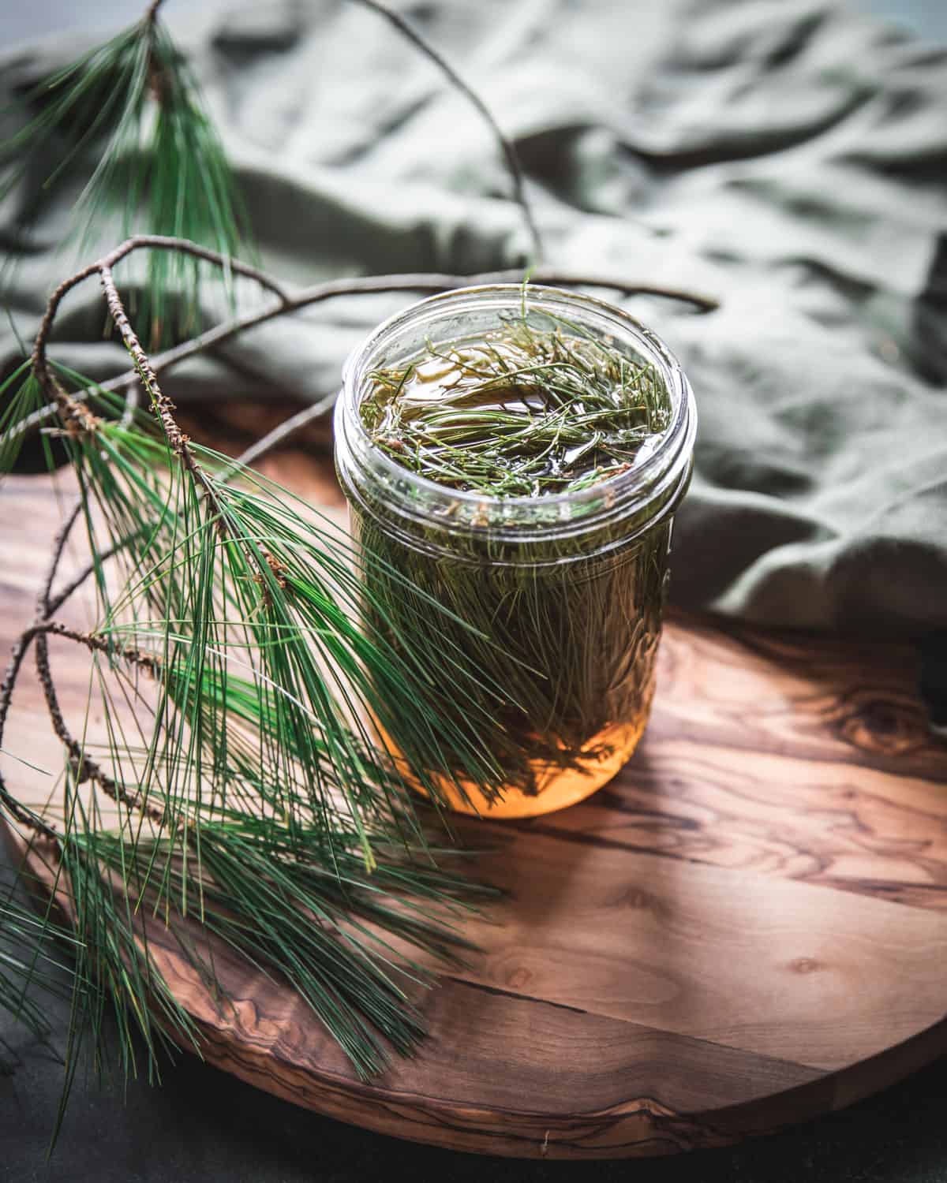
(1) Estimate the glass mason jar located at [520, 572]'s real width, not how big it looks in the image. Measure in centimeters.
Solution: Just about 7.2 cm.
(2) How long would the jar rim be if I held it up to a ruler (centimeters)?
Solution: I'd say 8.4 cm.
(3) Find the distance between the jar rim and the camera. Measure in centimeters.
Solution: About 39.1 cm.
(4) Length of the glass mason jar located at [520, 572] (longest side) (centimeters)?
Solution: I'd guess 12.6 cm.
